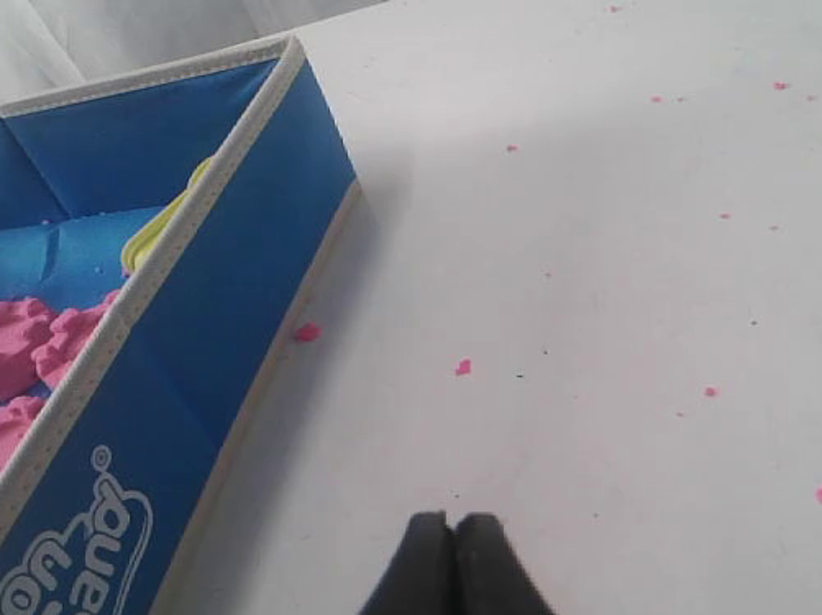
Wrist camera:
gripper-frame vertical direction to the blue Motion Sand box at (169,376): down
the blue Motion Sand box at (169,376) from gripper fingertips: 0.206 m
